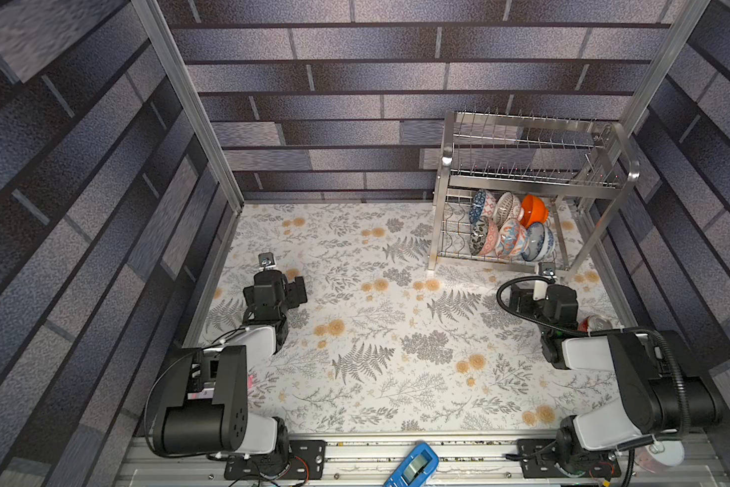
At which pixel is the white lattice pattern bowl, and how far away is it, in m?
(503, 206), 1.158 m
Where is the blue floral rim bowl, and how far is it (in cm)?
(537, 243), 106.3 cm
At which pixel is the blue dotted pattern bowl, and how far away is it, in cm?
(479, 200), 116.1 cm
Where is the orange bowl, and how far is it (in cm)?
(534, 210), 106.1 cm
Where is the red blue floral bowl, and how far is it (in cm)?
(512, 237), 107.6 cm
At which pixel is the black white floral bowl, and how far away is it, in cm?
(477, 230), 109.4 cm
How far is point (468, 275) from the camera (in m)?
1.056
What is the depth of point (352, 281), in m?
1.040
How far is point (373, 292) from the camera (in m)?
1.018
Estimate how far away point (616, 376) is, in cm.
51.4
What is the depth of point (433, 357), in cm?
90.0
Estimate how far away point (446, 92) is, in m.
0.984
